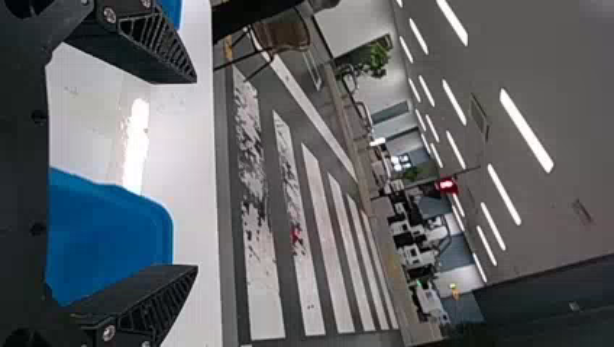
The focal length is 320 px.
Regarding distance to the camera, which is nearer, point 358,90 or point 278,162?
point 278,162

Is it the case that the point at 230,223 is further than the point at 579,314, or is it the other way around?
the point at 230,223

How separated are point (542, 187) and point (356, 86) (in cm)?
451.8

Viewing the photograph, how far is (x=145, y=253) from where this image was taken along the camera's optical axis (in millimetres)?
323

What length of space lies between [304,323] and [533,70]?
3413 mm

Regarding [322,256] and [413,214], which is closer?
[322,256]

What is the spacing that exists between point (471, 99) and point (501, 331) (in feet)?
15.457

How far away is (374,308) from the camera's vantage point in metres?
4.504

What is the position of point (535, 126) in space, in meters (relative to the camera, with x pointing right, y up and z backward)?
(2.583, 0.530, -3.598)

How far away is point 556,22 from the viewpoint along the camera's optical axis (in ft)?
9.160

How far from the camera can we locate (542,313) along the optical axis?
3.913ft

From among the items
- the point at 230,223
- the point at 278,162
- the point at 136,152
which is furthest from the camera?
the point at 278,162

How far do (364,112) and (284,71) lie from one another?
3269 millimetres

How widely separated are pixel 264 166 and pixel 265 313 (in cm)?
121.5

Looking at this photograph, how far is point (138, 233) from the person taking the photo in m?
0.330

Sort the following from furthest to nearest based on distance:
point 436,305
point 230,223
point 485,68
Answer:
1. point 436,305
2. point 485,68
3. point 230,223

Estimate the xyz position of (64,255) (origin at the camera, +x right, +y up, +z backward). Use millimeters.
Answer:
(-238, -80, -301)

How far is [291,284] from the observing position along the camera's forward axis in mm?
2431

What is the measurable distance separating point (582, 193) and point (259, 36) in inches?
135.32

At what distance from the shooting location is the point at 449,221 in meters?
7.140

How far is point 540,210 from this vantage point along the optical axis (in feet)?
13.194

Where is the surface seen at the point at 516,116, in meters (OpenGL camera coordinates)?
(2.560, 0.700, -3.896)

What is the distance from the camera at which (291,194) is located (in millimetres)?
3125
